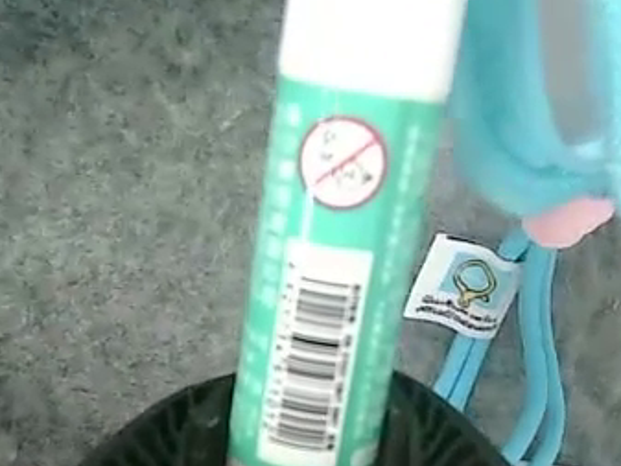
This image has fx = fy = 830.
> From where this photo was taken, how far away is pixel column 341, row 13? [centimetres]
about 10 centimetres
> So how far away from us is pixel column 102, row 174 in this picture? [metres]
about 0.24 metres
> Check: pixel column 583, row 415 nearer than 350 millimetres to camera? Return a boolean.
true
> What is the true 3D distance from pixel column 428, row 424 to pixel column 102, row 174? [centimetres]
about 15 centimetres
